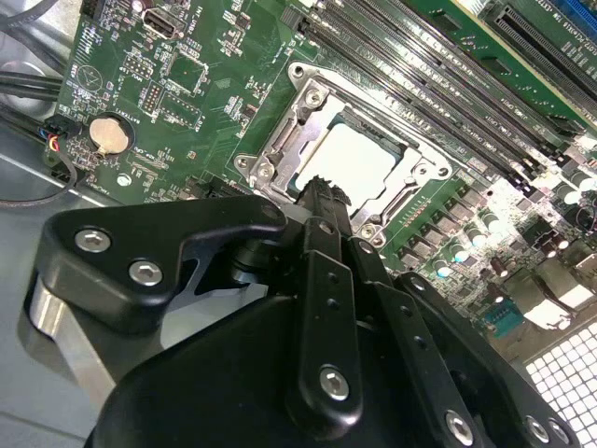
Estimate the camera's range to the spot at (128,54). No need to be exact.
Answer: 175 millimetres
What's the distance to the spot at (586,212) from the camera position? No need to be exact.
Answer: 203 millimetres
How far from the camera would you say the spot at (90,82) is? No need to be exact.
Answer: 182 millimetres
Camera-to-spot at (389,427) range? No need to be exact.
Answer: 67 millimetres
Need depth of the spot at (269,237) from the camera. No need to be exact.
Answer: 106 millimetres
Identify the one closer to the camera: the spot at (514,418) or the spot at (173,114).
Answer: The spot at (514,418)
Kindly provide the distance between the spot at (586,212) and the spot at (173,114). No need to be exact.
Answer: 230 millimetres
